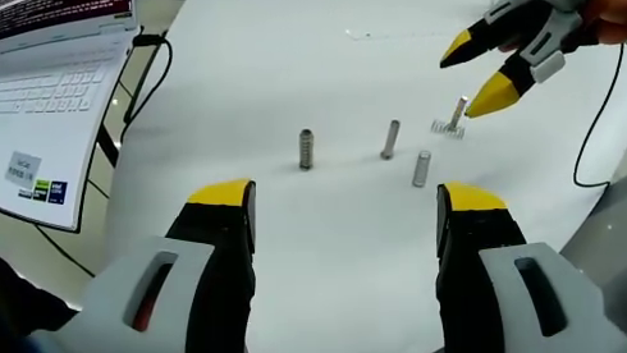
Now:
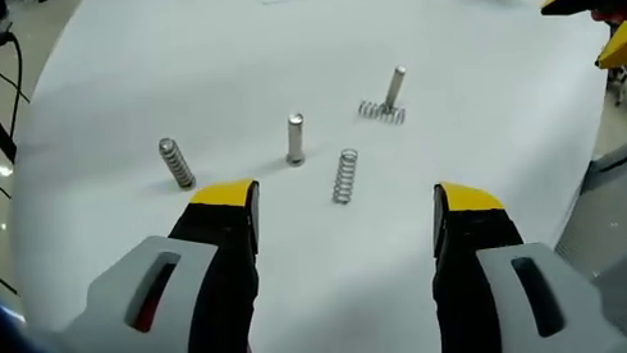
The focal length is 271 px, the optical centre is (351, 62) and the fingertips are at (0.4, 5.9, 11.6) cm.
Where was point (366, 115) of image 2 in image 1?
[437, 130]
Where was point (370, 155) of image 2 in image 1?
[438, 157]
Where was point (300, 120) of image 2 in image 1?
[396, 125]
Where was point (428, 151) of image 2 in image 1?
[482, 163]
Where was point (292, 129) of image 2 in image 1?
[391, 131]
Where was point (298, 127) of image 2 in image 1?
[396, 129]
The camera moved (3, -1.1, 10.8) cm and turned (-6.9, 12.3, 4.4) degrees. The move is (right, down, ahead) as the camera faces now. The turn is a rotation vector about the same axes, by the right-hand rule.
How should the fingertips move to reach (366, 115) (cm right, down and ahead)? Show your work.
Same point in image 1: (437, 130)
Lens distortion: too large to triangulate
Depth ≈ 29.3 cm
Right of the camera ≈ 1.6 cm
Down from the camera ≈ 5.9 cm
From the fingertips = (right, down, depth) - fingertips = (1.6, 5.9, 29.3) - (0.4, 5.9, 11.6) = (1.2, 0.0, 17.7) cm
Would the fingertips close on that exact spot? no
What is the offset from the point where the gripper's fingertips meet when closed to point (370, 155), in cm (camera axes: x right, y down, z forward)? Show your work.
Same point in image 1: (438, 157)
Lens distortion: too large to triangulate
Depth ≈ 25.0 cm
Right of the camera ≈ 1.8 cm
Down from the camera ≈ 9.0 cm
From the fingertips = (right, down, depth) - fingertips = (1.8, 9.0, 25.0) - (0.4, 5.9, 11.6) = (1.4, 3.1, 13.4) cm
Would the fingertips close on that exact spot? no
